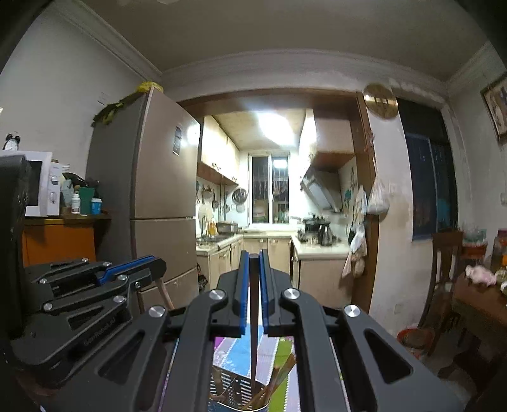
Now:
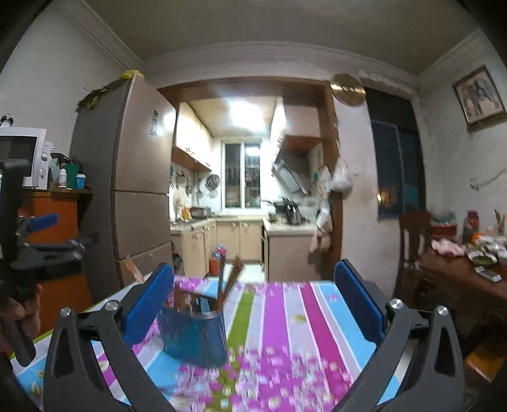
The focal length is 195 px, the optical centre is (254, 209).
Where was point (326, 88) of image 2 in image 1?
[359, 100]
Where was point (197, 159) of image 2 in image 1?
[223, 174]
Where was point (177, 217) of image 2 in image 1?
[203, 233]
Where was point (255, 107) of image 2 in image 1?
[283, 118]
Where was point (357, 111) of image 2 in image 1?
[391, 124]
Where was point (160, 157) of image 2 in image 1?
[184, 178]
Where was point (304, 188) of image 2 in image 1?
[335, 206]
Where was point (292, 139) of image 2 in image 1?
[323, 155]
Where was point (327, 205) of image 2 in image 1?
[362, 228]
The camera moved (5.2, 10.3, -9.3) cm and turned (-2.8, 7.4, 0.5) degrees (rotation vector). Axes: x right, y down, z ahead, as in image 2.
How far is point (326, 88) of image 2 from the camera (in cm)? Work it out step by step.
In image 1: (359, 100)
Lens distortion: too large to triangulate
Estimated depth ≈ 140.0 cm
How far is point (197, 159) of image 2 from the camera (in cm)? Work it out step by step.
In image 1: (223, 174)
Lens distortion: small
Corrected for the turn = (223, 174) rotated by (2.8, -7.4, -0.5) degrees = (196, 163)
Shift in y = 163 − 159 = 4 px, too small to triangulate
Estimated depth ≈ 265.4 cm
